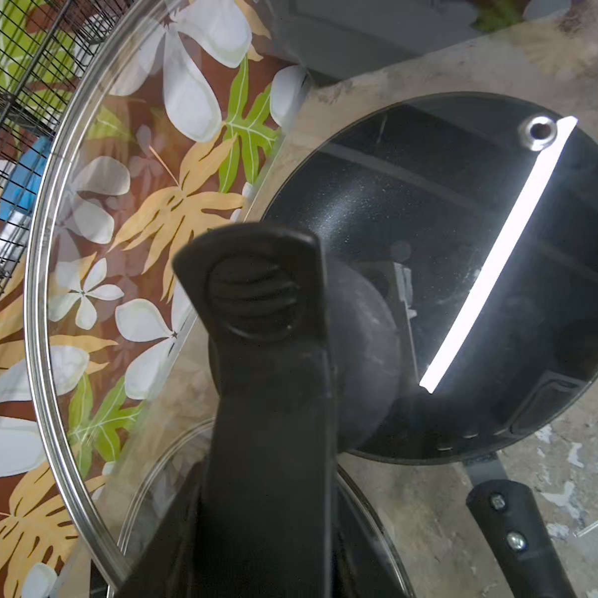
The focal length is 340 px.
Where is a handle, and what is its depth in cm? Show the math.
Location: (500, 501)
Endpoints: (494, 554), (546, 532)
Apparent size = √((546 - 494)² + (554 - 532)²) = 56 px
Real size ≈ 3.0 cm
Distance from the camera = focal length × real size / apparent size = 340 × 3.0 / 56 = 18.2 cm
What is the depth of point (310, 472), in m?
0.07
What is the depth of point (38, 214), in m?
0.17
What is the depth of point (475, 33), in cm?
40.1
